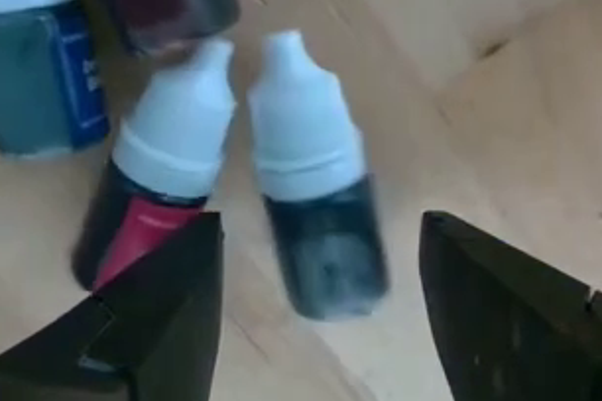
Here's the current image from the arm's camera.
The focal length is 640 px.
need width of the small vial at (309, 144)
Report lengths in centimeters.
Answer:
around 1.8 centimeters
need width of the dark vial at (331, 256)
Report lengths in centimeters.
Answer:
around 1.8 centimeters
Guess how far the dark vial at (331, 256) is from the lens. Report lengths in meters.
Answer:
around 0.106 meters
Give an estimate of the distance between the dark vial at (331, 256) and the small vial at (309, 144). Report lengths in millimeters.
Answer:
around 20 millimeters
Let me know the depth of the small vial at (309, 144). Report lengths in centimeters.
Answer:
around 10.1 centimeters
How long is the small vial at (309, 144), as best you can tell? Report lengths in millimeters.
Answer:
around 49 millimeters
